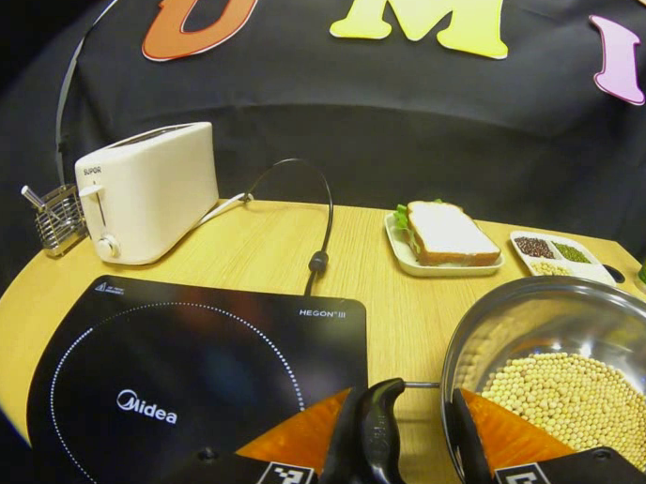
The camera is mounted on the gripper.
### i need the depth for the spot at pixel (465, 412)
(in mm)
97

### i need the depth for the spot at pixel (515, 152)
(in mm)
474

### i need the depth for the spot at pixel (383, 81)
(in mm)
464

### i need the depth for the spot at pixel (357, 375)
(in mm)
159

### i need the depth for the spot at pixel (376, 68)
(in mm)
455

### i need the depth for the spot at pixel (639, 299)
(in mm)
144

